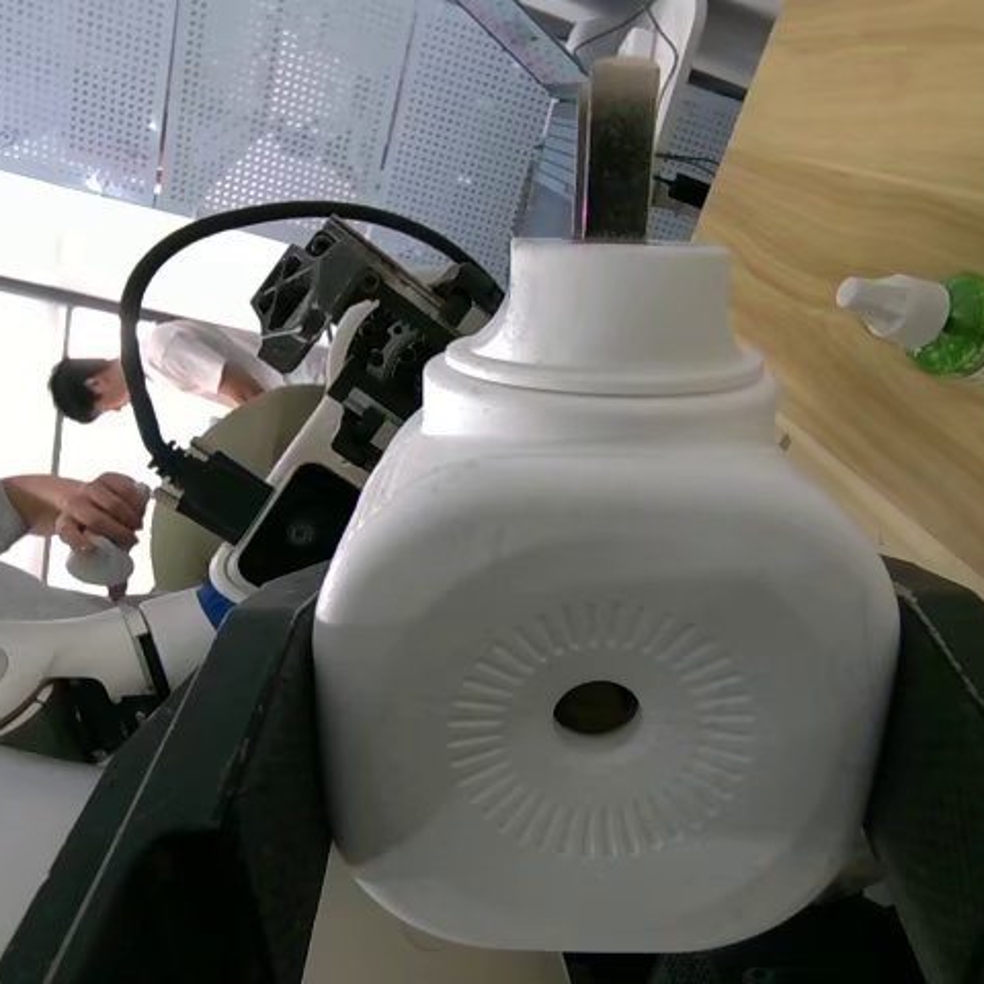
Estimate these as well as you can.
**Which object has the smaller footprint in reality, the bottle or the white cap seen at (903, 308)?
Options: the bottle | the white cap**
the white cap

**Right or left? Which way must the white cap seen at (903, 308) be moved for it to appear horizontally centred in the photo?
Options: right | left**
left

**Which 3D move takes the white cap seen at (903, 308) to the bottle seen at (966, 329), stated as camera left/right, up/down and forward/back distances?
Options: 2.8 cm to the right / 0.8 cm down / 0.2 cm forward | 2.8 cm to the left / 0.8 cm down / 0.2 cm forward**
2.8 cm to the right / 0.8 cm down / 0.2 cm forward

